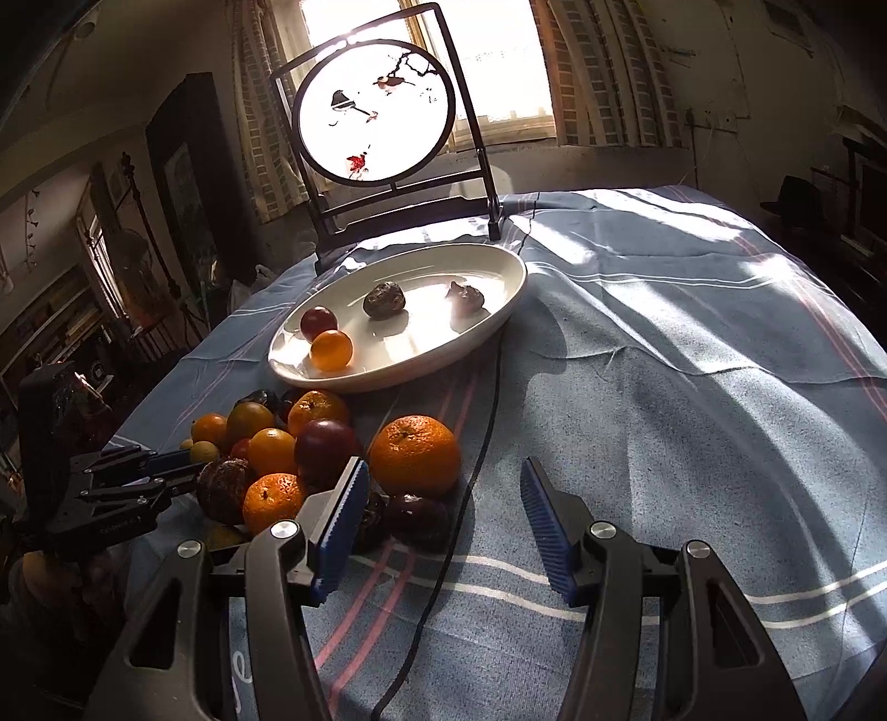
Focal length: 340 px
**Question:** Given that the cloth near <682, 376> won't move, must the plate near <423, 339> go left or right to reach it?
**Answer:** right

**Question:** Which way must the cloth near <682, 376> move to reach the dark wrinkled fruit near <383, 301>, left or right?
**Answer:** left

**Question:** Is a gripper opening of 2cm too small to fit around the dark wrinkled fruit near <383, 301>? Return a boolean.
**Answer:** true

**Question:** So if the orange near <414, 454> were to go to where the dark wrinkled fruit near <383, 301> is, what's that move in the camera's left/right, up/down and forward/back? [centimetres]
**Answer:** 4.8 to the left, then 11.1 up, then 17.7 forward

